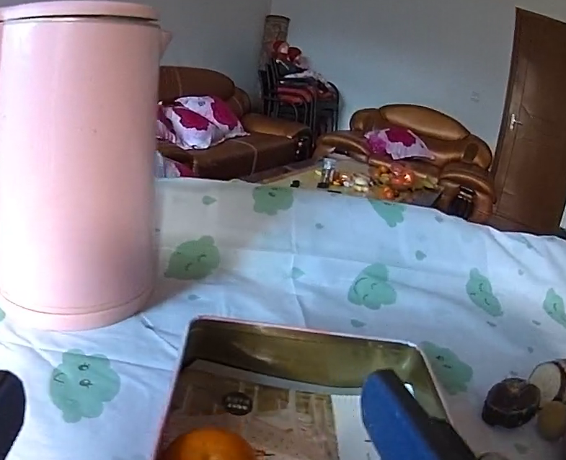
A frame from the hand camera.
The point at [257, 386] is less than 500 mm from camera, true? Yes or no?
yes
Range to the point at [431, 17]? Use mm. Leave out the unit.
3895
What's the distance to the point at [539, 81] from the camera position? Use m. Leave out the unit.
3.653
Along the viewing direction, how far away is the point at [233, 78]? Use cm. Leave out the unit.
419.3
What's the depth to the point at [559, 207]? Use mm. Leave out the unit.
3860
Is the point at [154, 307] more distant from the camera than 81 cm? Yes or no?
no
